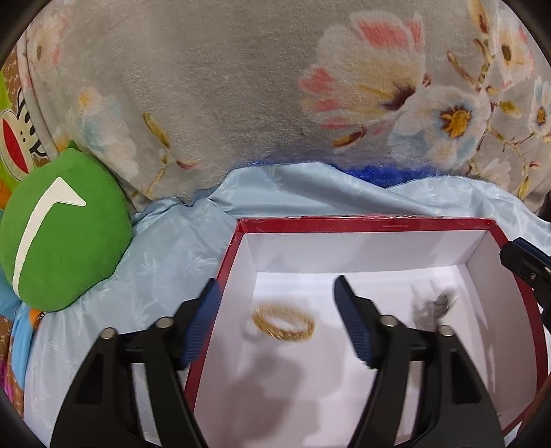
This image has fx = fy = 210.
**Question:** How do the spot at (147, 274) and the spot at (250, 46) compare, which is closer to the camera?
**Answer:** The nearer one is the spot at (250, 46).

**Question:** Tell me if the spot at (188, 274) is beyond 100 millimetres from the camera.
**Answer:** Yes.

**Question:** The spot at (271, 170) vs the spot at (420, 240), which is nearer the lens?
**Answer:** The closer one is the spot at (420, 240).

**Question:** What's the camera's distance to the spot at (137, 111)? (in mm)
**Answer:** Its depth is about 231 millimetres.

**Question:** What's the z-distance of the spot at (236, 366) from the camera? (in mm)
**Answer:** 175 millimetres, roughly.

